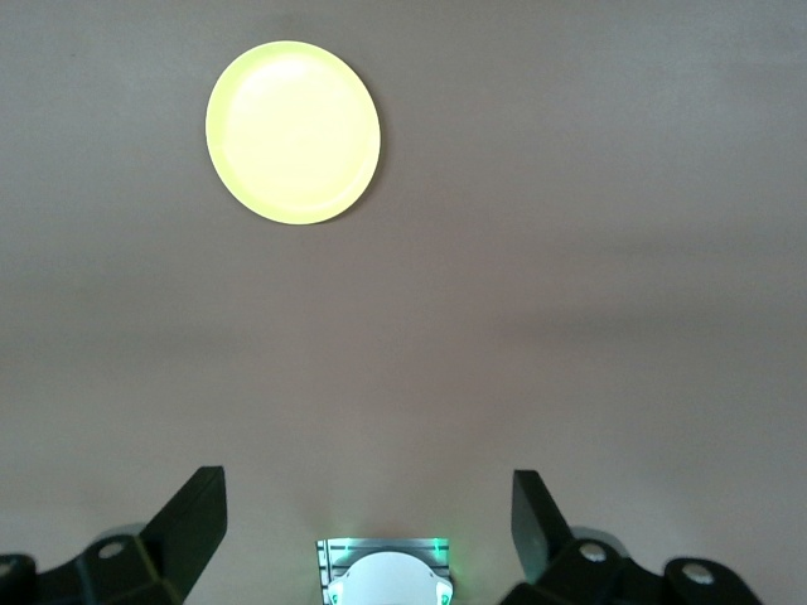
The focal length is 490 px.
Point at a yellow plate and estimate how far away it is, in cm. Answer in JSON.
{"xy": [293, 129], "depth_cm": 53.2}
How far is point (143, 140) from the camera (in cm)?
53.9
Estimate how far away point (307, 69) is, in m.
0.512
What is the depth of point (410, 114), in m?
0.529
